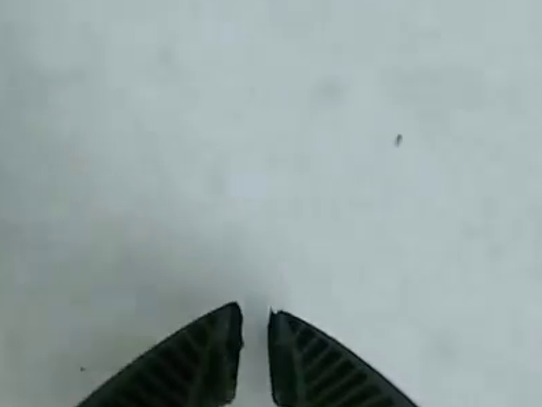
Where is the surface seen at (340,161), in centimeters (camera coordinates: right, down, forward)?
(1.6, -1.0, 14.4)

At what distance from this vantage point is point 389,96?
14.1cm

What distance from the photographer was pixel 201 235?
14.8cm

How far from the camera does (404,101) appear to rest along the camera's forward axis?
0.464 feet

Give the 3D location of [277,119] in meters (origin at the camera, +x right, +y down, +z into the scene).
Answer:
(0.002, -0.019, 0.143)

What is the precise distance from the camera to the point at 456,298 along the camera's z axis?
0.15m

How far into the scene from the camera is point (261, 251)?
0.15 meters

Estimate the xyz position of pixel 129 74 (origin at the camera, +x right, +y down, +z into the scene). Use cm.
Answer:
(-3.2, -2.9, 14.3)

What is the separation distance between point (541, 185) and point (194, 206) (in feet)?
0.27

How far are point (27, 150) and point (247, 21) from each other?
0.06m

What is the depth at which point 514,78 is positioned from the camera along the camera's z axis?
0.14 metres

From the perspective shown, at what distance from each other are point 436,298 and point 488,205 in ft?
0.08

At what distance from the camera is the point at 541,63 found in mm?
137

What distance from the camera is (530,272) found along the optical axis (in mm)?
146

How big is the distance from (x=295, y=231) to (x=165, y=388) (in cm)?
5.5

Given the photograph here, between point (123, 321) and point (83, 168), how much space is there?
39 millimetres

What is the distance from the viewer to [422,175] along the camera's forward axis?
5.66 inches

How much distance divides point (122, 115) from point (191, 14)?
0.03m
